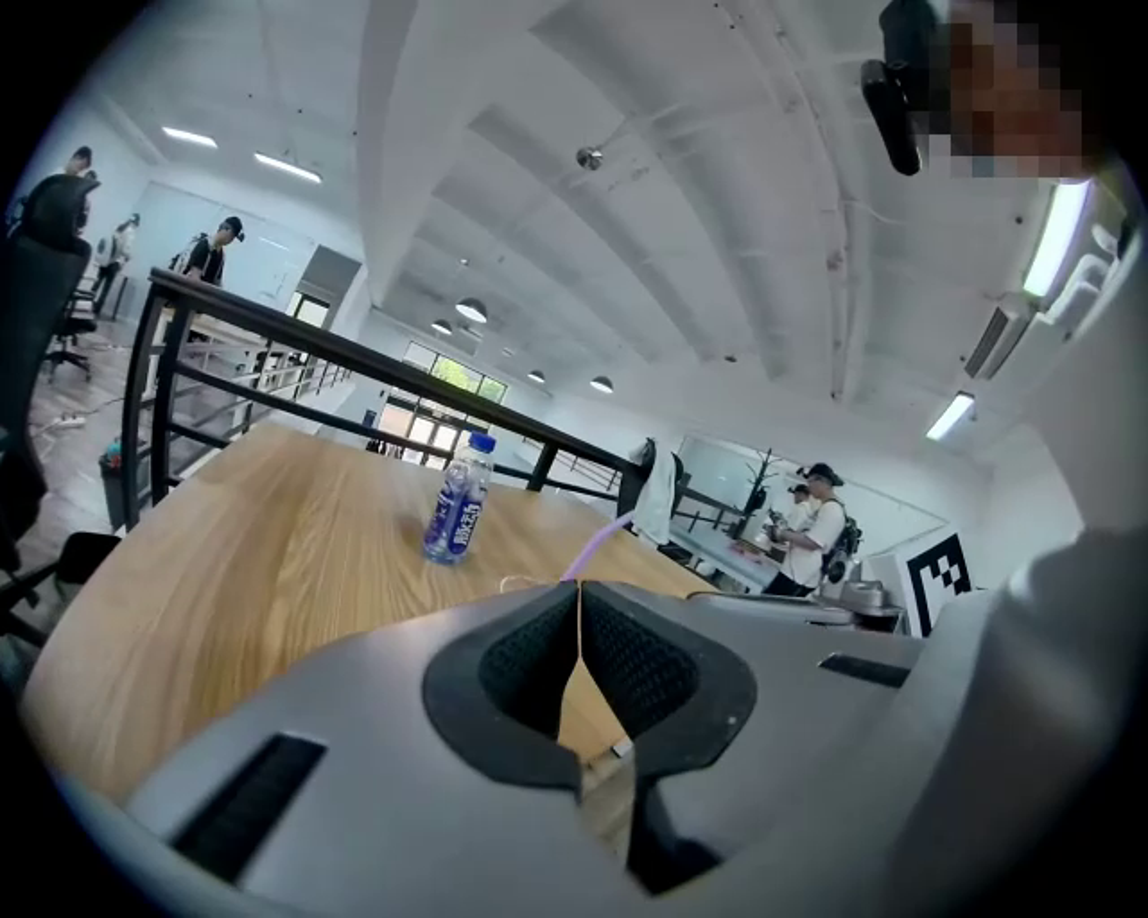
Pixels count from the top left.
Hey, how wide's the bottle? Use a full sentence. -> To grasp the bottle, the gripper must open about 6.9 cm.
